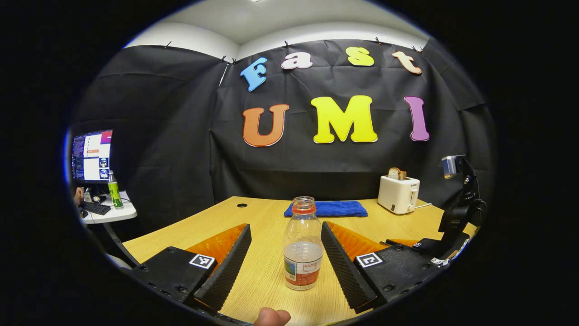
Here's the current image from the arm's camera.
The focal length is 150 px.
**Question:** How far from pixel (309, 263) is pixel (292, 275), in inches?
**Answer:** 1.8 in

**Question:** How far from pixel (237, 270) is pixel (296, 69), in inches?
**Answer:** 40.9 in

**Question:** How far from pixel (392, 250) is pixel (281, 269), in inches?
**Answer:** 10.1 in

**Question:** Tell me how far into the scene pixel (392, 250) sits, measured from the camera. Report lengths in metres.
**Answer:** 0.061 m

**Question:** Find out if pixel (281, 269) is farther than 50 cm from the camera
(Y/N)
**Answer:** N

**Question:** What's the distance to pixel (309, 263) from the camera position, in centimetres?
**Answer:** 15.1 cm

